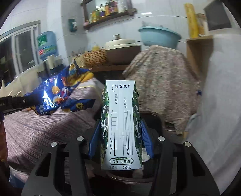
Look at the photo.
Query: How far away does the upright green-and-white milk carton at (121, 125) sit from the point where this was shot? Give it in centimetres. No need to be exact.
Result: 10
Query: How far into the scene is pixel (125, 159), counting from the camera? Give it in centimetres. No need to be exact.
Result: 8
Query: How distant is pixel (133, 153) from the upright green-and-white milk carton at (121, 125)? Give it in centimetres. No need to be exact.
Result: 4
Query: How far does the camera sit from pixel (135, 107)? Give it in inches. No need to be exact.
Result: 5
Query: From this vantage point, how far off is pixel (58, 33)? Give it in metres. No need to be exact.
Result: 0.78
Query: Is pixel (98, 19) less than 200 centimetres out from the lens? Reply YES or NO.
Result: YES
